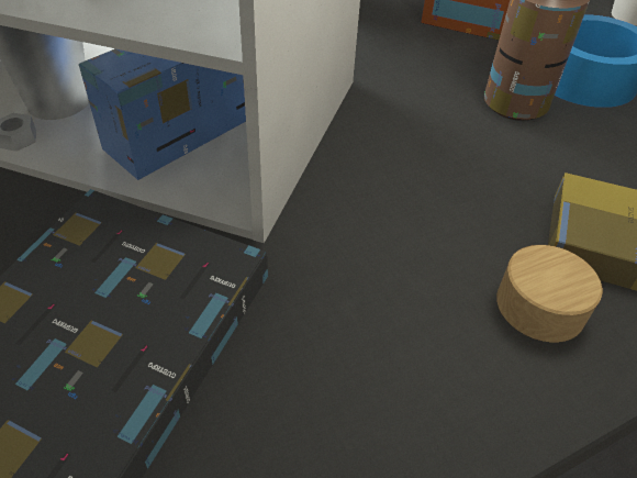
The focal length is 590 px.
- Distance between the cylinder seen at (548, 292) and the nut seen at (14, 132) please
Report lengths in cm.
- 44.7 centimetres.
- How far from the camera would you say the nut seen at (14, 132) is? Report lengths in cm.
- 49.8 centimetres.
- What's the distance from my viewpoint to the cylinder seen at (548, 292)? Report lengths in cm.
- 39.2 centimetres.
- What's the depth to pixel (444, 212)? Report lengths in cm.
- 48.6 centimetres.
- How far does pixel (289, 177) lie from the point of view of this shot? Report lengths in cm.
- 47.6 centimetres.
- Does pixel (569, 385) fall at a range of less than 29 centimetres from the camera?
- Nope.
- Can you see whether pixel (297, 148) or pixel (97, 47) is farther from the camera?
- Pixel (97, 47).
